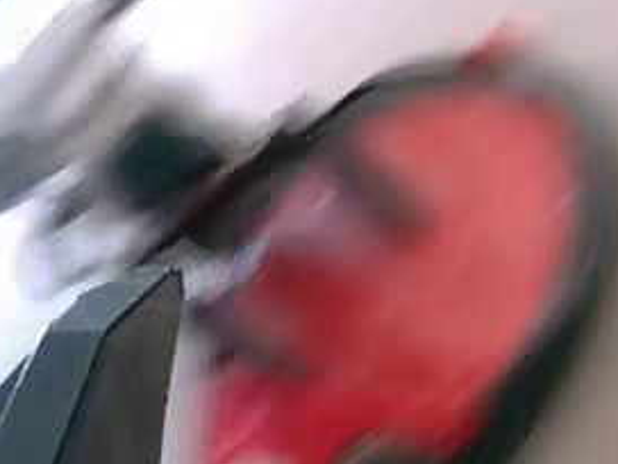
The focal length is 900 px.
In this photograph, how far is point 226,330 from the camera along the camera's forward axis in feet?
1.23

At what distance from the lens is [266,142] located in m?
0.42

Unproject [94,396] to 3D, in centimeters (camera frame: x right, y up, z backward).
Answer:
(-2.2, -1.7, -9.4)

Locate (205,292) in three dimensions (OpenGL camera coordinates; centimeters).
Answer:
(-4.5, -2.7, -40.0)

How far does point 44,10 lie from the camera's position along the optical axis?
770 millimetres

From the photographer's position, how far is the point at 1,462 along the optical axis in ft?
0.28

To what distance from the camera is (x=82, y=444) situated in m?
0.09

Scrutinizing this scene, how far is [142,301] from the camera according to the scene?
0.368ft

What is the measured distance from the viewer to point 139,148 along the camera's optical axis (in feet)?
1.29

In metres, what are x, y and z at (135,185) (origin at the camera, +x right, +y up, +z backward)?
(-0.073, 0.020, -0.388)

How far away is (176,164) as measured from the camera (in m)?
0.39

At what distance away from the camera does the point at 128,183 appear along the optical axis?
38.9 cm
